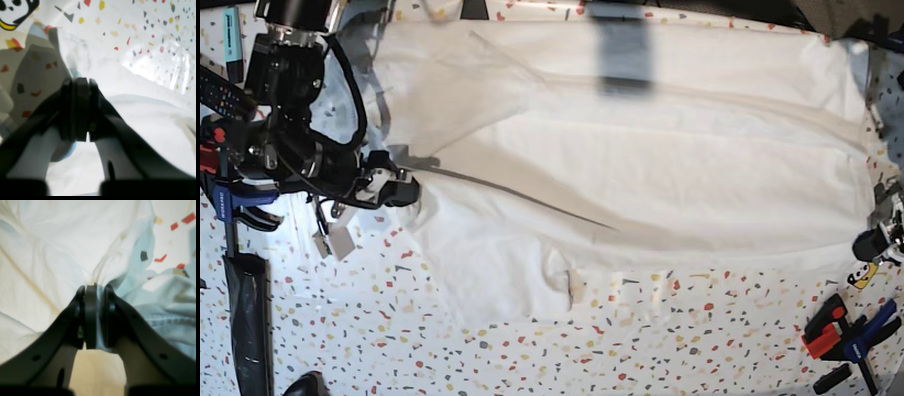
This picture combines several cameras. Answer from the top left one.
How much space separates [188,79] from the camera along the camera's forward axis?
13.75 inches

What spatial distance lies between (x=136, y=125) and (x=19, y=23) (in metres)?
0.197

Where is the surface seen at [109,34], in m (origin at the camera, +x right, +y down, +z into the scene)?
(0.014, -0.085, 0.203)

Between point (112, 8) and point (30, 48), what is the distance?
0.413 feet

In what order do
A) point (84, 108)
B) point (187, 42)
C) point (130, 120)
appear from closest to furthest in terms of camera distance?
point (84, 108), point (130, 120), point (187, 42)

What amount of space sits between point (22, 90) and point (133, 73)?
0.543 feet

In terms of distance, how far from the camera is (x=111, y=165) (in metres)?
0.080

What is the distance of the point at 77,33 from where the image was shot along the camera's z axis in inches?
6.73

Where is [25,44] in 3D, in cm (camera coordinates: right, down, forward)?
(-7.0, -5.1, 13.6)

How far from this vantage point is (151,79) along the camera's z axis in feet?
0.877

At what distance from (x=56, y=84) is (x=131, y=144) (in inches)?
4.58

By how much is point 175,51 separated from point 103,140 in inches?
11.15

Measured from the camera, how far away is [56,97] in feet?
0.300

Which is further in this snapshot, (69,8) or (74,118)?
(69,8)

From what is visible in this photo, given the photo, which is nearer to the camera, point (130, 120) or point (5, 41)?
point (5, 41)

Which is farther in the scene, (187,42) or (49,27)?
(187,42)

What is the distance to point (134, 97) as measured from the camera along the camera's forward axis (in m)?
0.225

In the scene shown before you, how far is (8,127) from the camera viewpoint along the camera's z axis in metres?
0.104

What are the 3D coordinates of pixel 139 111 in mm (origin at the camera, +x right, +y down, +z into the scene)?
(61, 21, 232)

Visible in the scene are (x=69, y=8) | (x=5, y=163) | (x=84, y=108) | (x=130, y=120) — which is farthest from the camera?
(x=130, y=120)

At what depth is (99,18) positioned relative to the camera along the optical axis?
0.189 meters

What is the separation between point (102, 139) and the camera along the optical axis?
0.293 ft

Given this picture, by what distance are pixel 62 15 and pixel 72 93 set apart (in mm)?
110
